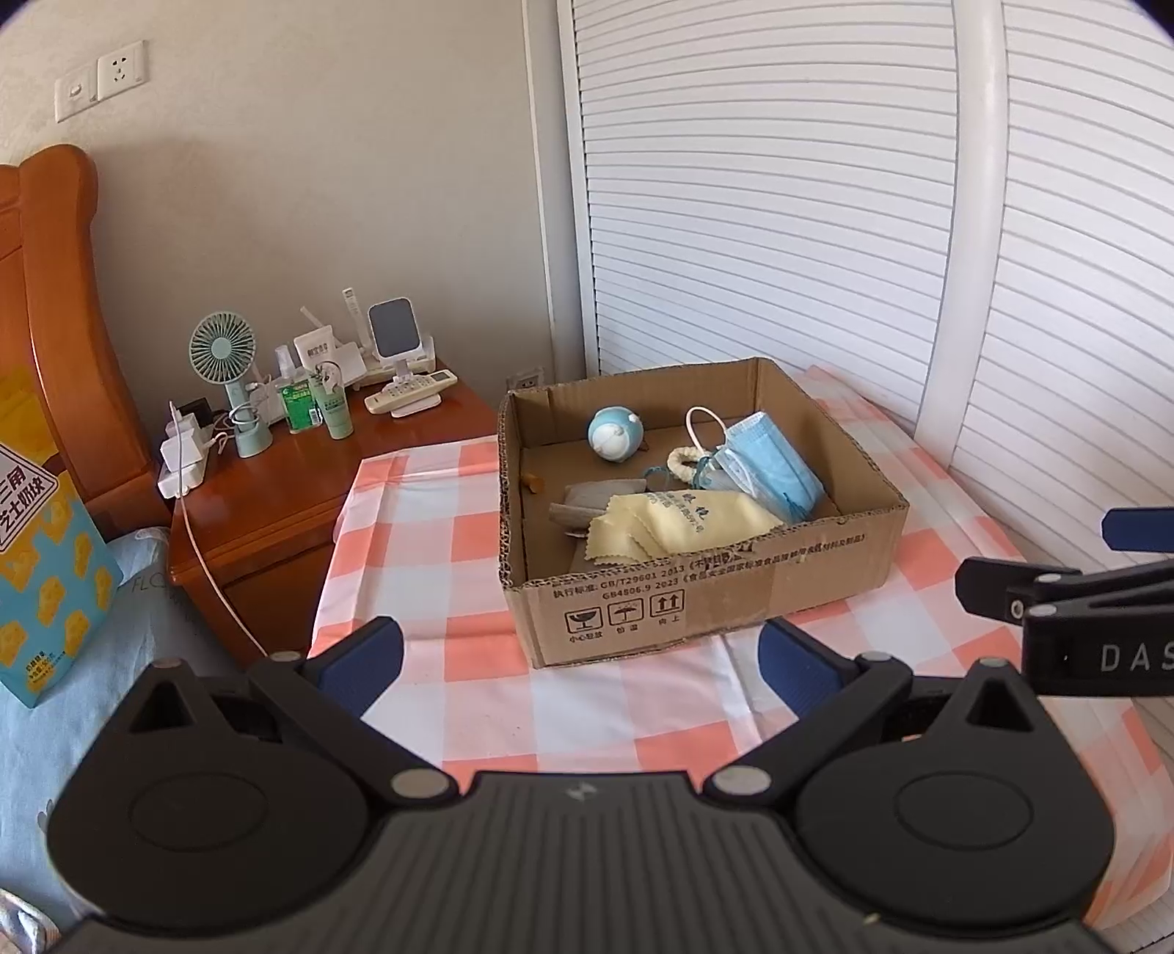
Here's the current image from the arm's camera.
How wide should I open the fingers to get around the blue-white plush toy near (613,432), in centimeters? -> approximately 4.4 cm
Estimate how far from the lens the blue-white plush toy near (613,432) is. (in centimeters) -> approximately 44.6 cm
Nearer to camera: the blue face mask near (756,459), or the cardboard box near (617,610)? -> the cardboard box
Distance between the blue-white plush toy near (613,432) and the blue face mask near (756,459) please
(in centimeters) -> approximately 12.7 cm
